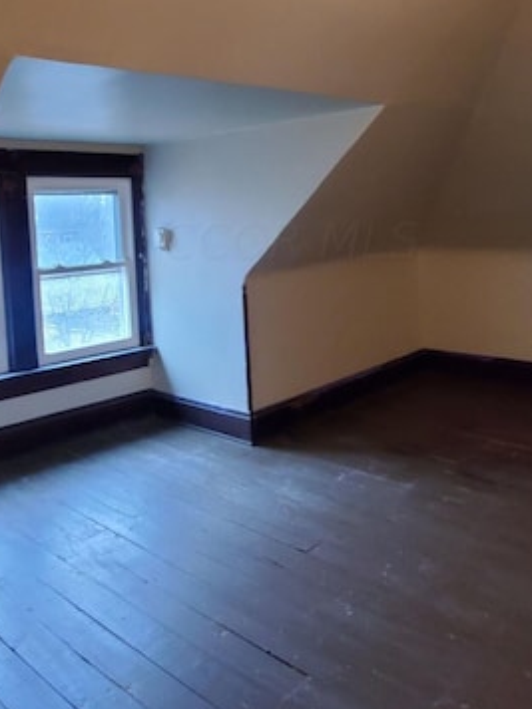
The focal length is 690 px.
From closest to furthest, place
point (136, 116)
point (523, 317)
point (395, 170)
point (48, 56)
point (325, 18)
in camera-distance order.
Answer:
point (48, 56) → point (325, 18) → point (136, 116) → point (395, 170) → point (523, 317)

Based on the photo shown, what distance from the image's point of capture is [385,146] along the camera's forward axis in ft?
10.7

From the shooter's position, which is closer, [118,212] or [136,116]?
[136,116]

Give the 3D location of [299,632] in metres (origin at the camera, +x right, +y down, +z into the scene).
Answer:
(0.11, 0.80, 2.24)

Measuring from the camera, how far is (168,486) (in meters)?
3.33

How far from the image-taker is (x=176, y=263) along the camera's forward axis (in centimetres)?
398

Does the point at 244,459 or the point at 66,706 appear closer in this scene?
the point at 66,706

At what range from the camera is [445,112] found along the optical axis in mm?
3296

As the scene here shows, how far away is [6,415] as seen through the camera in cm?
374

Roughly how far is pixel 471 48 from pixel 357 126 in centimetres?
62

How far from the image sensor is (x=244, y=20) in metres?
2.08

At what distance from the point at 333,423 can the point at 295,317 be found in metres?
0.64

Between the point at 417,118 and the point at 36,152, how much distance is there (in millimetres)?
1991

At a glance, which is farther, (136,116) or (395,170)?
(395,170)

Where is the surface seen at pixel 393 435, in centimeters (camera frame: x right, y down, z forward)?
(70, 40, 386)

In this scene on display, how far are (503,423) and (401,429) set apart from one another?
0.58 metres

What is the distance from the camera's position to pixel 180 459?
12.0 feet

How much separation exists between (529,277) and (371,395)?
50.7 inches

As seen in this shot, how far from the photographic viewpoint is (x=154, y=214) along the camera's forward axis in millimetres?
4019

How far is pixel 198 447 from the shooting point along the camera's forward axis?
3816mm

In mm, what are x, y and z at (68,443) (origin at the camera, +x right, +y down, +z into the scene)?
(-1058, 437, 3920)

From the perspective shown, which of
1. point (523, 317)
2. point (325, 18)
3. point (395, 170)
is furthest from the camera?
point (523, 317)

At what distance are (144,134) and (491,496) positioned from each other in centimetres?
242
